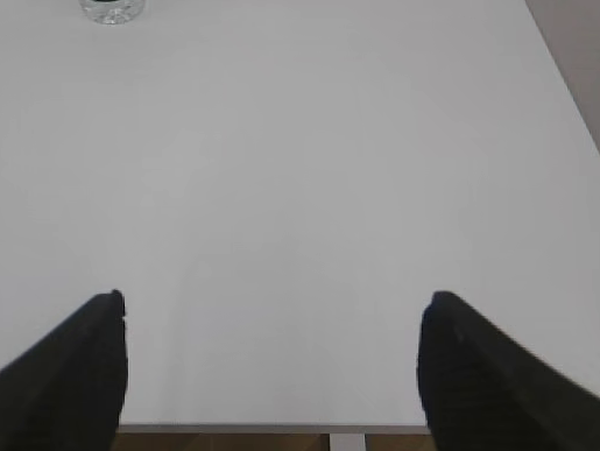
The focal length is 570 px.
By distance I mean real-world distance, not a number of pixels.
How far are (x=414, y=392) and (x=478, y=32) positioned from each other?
1.269 feet

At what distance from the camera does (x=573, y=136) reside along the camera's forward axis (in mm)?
499

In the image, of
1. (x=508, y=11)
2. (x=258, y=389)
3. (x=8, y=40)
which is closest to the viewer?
(x=258, y=389)

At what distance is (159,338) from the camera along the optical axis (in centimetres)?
36.3

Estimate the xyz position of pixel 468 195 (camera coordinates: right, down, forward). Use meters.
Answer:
(0.131, -0.024, 0.451)

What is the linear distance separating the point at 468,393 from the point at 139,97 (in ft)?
1.46

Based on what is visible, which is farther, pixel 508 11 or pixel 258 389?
pixel 508 11

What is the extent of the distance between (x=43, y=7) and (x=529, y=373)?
586 mm

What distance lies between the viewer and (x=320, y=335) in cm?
37.4

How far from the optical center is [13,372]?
86 mm

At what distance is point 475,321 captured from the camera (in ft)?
0.34

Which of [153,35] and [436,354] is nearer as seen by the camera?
[436,354]

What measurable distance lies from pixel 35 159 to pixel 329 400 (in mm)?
284

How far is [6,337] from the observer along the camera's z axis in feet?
1.16

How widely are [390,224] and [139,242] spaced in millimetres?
183

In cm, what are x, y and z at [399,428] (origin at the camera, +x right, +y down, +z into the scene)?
(5.8, 11.9, 34.9)

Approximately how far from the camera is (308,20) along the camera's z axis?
568mm

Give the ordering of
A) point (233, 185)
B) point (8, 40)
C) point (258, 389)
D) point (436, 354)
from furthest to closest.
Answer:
point (8, 40)
point (233, 185)
point (258, 389)
point (436, 354)

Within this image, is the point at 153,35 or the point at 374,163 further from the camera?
the point at 153,35

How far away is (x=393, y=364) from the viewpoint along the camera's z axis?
0.37 metres

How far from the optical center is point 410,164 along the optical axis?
46.5cm

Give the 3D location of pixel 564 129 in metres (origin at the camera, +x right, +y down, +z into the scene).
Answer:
(0.228, -0.083, 0.503)

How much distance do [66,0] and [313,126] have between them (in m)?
0.29
